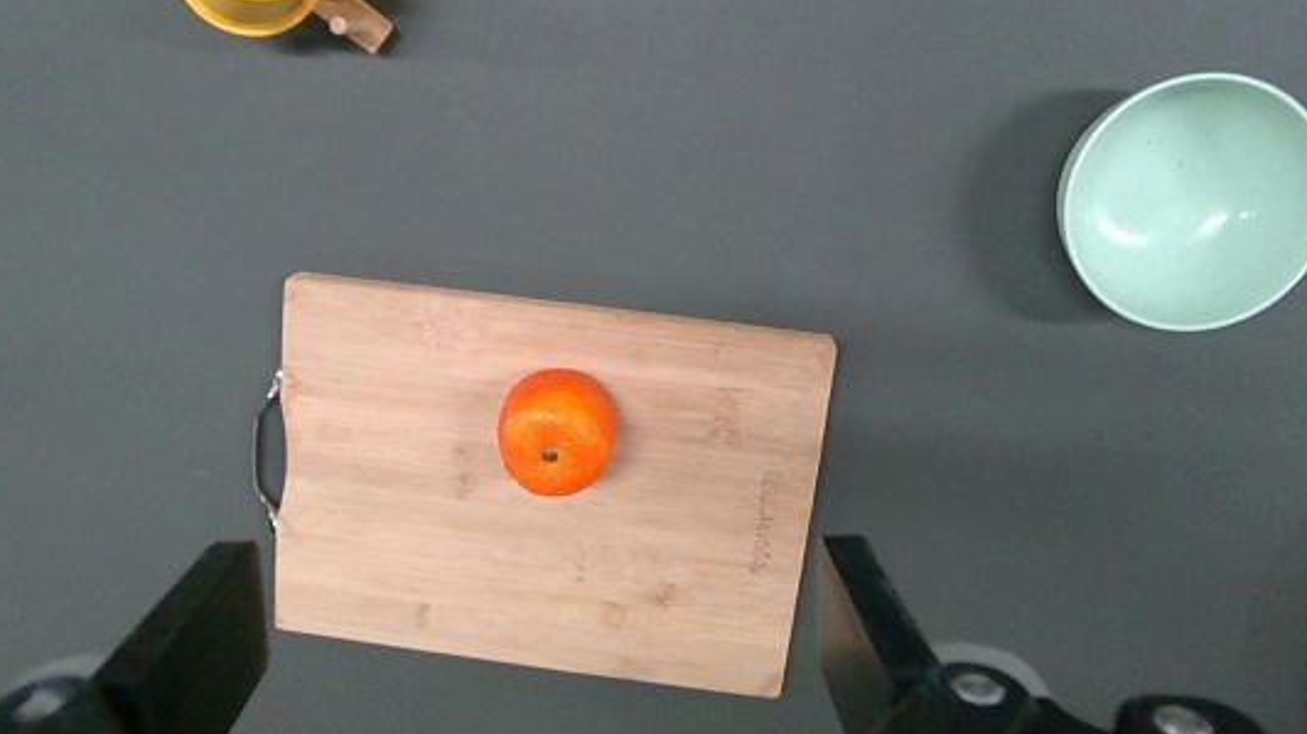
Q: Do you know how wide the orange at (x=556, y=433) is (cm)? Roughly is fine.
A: 7
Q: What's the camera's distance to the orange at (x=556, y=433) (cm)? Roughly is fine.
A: 52
